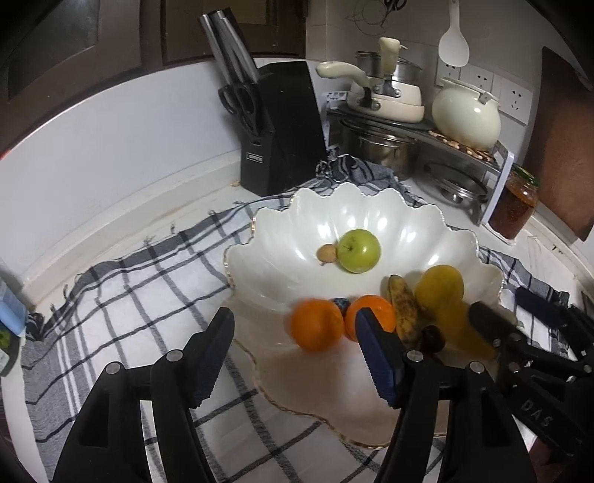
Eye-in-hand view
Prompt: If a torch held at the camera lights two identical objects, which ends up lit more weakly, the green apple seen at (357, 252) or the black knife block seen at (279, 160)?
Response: The black knife block

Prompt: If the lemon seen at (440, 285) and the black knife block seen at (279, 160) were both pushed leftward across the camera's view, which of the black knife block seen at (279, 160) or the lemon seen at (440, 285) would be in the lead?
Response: The black knife block

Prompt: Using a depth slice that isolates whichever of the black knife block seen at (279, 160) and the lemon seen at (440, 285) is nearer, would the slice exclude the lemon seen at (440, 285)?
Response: No

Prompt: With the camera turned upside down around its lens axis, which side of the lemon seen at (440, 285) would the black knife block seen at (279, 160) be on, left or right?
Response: Right

